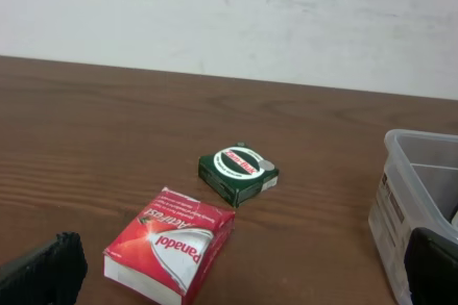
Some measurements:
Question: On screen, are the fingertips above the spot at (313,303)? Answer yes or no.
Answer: yes

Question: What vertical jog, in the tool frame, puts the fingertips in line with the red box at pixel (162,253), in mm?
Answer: down 118

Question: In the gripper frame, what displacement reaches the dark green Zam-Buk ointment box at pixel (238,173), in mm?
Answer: right 1; down 122; forward 221

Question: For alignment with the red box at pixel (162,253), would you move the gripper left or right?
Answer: left

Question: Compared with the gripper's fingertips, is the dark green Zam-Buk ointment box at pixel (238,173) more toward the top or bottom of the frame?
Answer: top

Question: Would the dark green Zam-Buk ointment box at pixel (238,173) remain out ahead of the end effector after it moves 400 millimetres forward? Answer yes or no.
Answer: no

